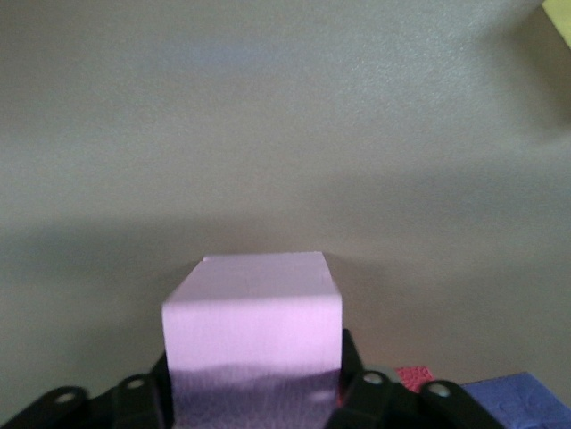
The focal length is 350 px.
Query: In the image from the wrist camera, what shift lines the gripper up on the textured pink foam cube at x=252, y=323?
(A) left 0.1 centimeters, down 3.1 centimeters
(B) left 0.1 centimeters, up 3.1 centimeters
Result: (B) left 0.1 centimeters, up 3.1 centimeters
Query: is the gripper right of the blue block at x=520, y=402
(A) No
(B) Yes
Result: (A) No
Query: How far in front of the tool tip does the blue block at x=520, y=402 sit along the approach axis, ignoring sideways offset?
Result: 0.7 centimeters
Query: by how far is the blue block at x=520, y=402 above or below the gripper axis in the wrist cam image
(A) up 3.7 centimeters
(B) down 3.7 centimeters
Result: (B) down 3.7 centimeters
